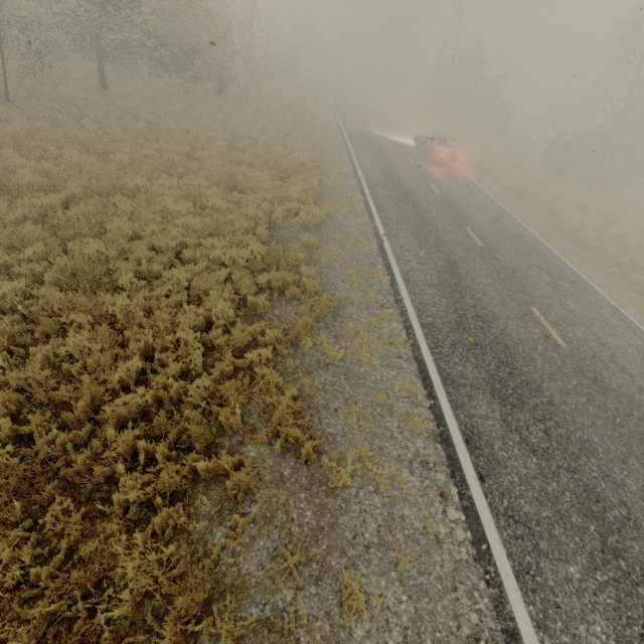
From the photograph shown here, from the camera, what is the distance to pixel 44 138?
11.5 metres

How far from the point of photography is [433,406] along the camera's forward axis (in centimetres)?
586

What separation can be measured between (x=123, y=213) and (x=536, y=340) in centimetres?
1122

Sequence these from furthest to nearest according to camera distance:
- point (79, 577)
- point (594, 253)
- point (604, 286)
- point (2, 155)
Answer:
point (594, 253)
point (604, 286)
point (2, 155)
point (79, 577)

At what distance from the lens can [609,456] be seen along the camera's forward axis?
5.49 m

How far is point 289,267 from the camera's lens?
8.52 metres

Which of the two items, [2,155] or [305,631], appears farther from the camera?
[2,155]

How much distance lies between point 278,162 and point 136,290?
942 centimetres

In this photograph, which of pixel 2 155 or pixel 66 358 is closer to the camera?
pixel 66 358

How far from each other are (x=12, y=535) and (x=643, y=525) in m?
8.18

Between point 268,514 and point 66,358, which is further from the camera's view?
point 66,358

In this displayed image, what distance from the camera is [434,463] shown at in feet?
16.7

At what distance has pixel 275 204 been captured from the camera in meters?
10.9

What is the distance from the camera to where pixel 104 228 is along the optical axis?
823cm

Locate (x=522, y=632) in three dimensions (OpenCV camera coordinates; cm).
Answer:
(224, 347, 360)

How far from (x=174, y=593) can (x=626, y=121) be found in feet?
107

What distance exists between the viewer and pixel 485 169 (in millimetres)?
21203

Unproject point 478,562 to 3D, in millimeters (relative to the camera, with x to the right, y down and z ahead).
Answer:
(2004, 3087, 4125)

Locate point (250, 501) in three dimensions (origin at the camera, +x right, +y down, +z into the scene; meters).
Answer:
(-0.95, 2.36, 4.23)

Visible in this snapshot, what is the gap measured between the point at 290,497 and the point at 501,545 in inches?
112

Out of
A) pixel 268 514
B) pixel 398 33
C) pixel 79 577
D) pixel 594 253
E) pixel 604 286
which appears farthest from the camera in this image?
pixel 398 33
